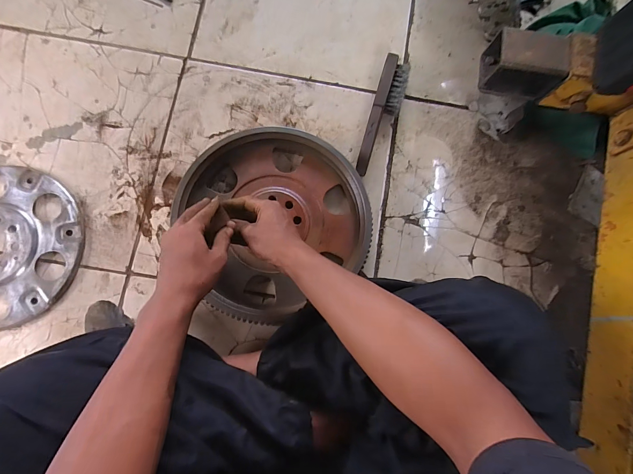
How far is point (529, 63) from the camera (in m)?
0.44
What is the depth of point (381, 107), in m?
0.56
